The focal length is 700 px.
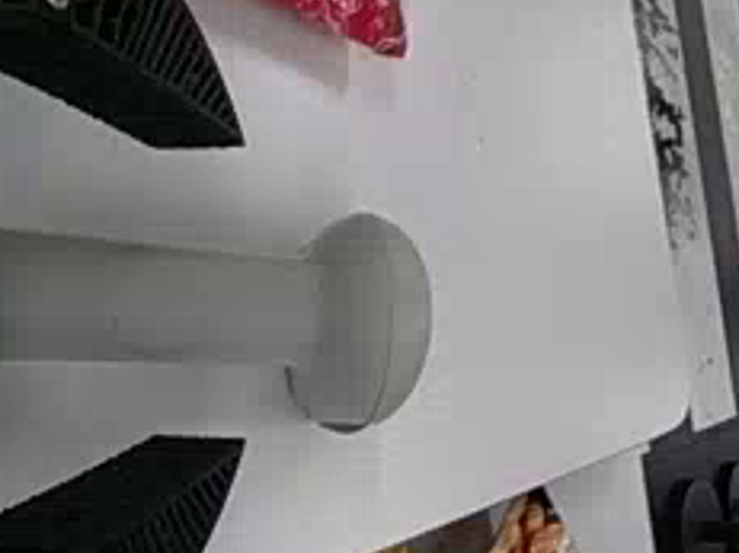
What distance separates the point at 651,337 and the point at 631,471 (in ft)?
0.359

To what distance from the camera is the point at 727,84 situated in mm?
2919

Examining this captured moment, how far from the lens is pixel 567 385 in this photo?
38.1 cm

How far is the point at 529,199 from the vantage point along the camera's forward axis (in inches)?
15.16

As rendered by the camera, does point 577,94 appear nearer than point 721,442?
Yes

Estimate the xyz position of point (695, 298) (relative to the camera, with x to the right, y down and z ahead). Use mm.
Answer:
(1154, 79, 2321)

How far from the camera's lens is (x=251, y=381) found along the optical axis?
0.254 metres

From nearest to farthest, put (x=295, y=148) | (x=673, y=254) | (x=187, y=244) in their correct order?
(x=187, y=244) → (x=295, y=148) → (x=673, y=254)

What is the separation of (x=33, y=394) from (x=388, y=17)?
0.627 feet

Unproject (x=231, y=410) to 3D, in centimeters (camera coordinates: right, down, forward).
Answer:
(-4.6, 4.6, 24.7)

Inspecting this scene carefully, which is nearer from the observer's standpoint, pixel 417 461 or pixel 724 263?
pixel 417 461

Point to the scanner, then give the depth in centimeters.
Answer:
(369, 324), 21.1 centimeters

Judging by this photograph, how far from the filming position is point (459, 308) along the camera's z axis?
33.1cm

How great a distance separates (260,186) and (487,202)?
136mm

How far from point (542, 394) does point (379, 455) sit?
11.9 centimetres

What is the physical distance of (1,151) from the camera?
215mm

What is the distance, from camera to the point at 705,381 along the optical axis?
7.442 ft

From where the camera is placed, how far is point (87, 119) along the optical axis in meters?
0.233
